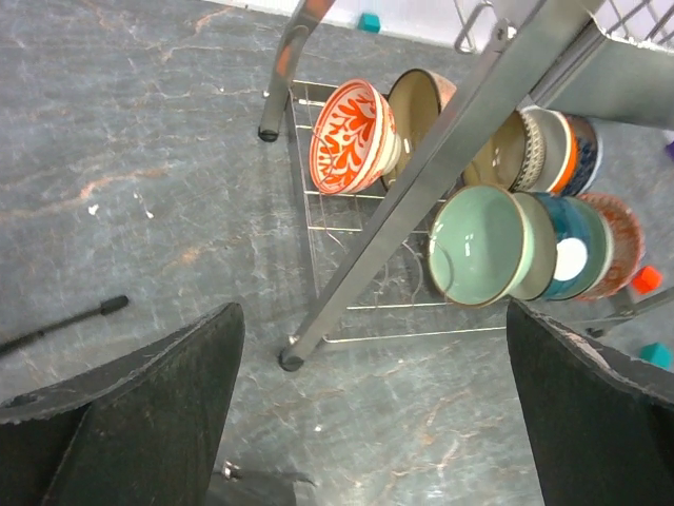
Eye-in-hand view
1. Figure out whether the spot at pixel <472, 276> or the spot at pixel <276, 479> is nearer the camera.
That would be the spot at pixel <276, 479>.
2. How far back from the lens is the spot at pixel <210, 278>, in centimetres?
That's 44.3 cm.
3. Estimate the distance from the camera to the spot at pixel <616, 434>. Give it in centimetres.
7.5 cm or so.
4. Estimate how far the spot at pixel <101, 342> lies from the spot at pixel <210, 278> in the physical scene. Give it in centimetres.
Roughly 10.2 cm.
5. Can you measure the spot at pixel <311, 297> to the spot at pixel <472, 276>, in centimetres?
roughly 16.4 cm
